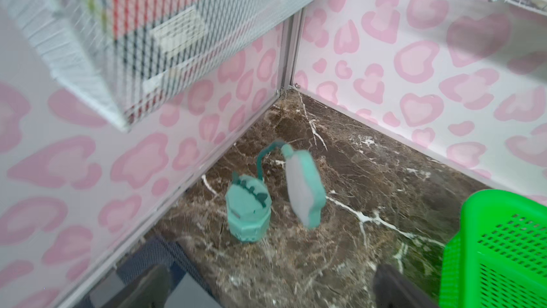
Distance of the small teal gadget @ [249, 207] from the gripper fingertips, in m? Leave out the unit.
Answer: 0.165
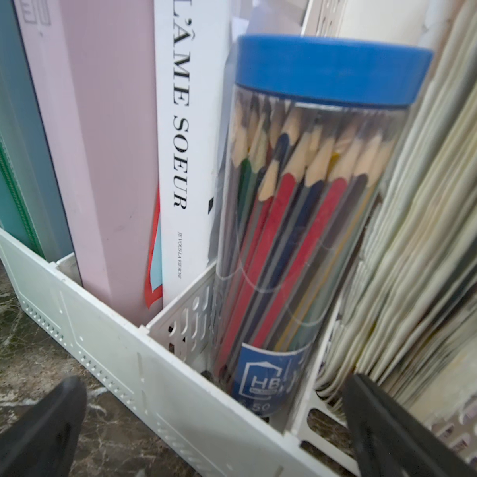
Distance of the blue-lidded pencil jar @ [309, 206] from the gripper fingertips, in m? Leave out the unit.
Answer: 0.072
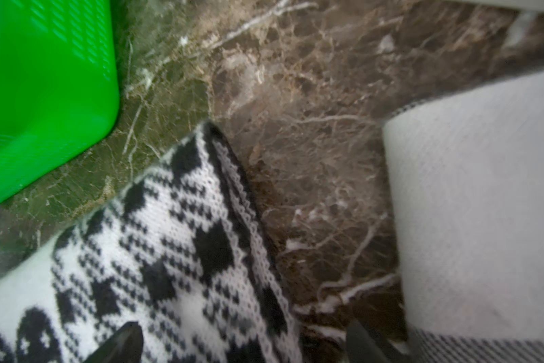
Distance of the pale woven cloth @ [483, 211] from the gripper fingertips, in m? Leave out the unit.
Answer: 0.095
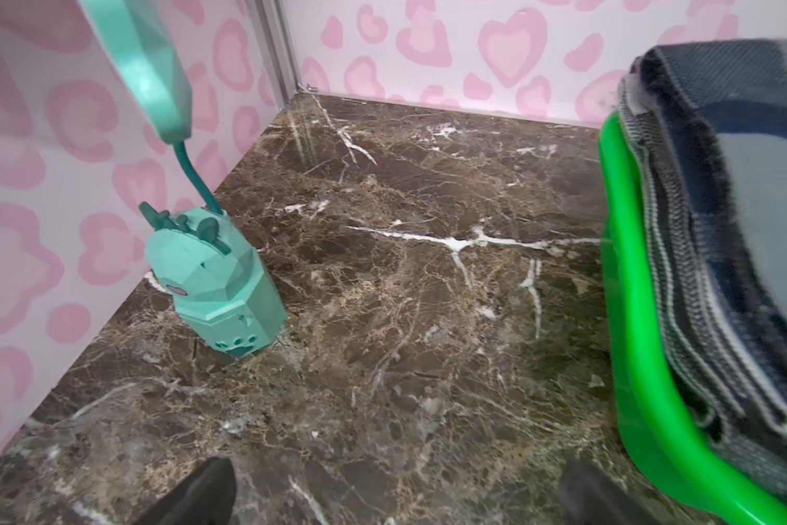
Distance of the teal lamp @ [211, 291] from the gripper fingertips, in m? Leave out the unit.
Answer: 0.160
